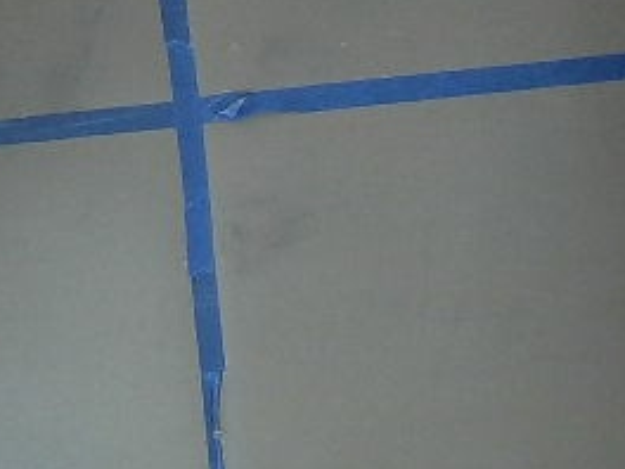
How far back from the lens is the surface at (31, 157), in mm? About 405 millimetres.
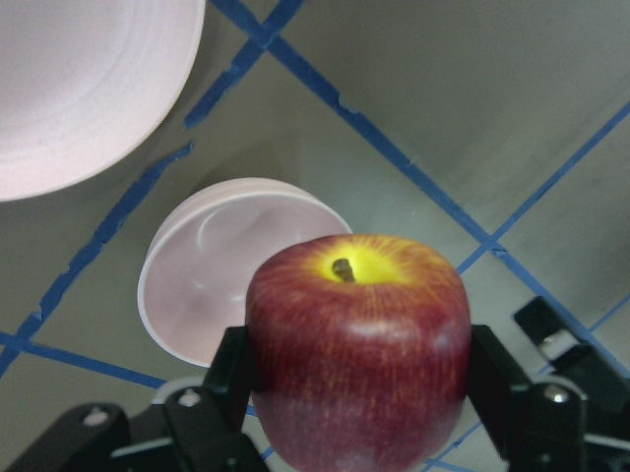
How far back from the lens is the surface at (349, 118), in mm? About 269 millimetres.
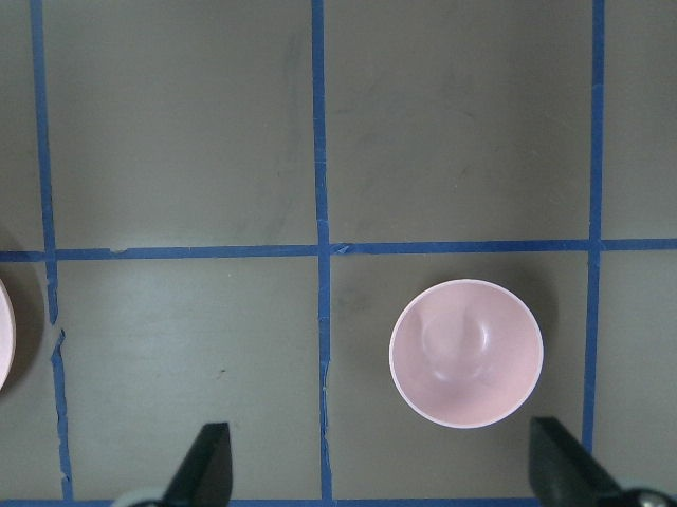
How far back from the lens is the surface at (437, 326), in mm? About 433 millimetres.
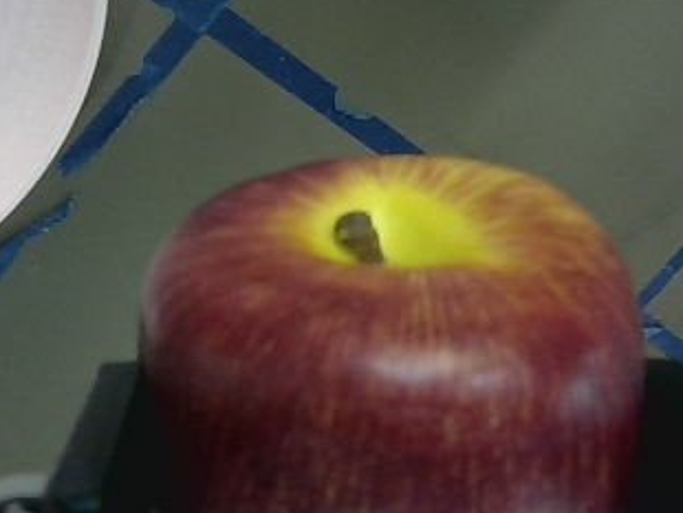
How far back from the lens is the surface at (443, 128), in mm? About 341 millimetres.
